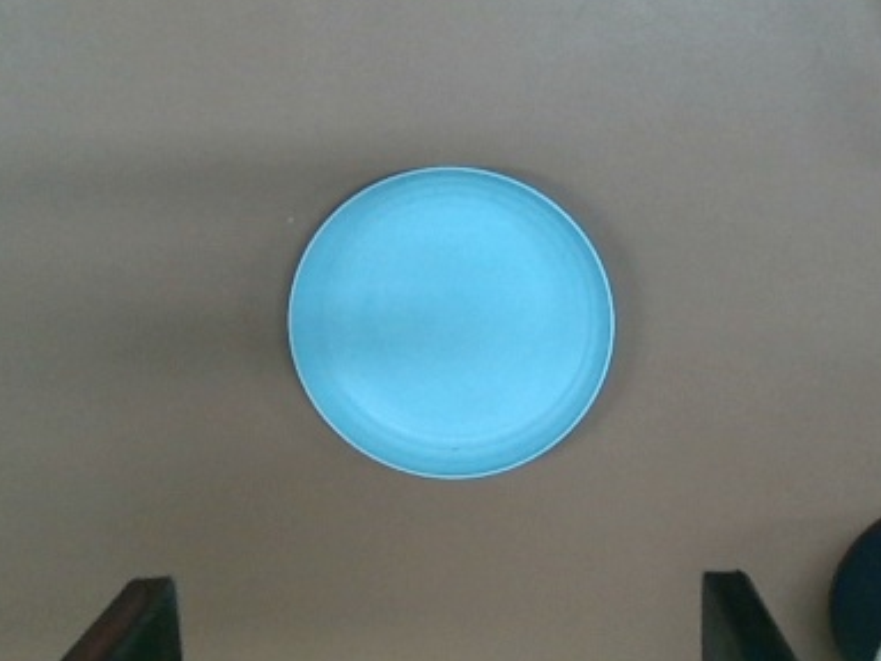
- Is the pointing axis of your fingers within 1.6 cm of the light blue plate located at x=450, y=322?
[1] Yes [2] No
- 2
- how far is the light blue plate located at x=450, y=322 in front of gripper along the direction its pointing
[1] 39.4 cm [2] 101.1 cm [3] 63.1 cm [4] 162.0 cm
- 1
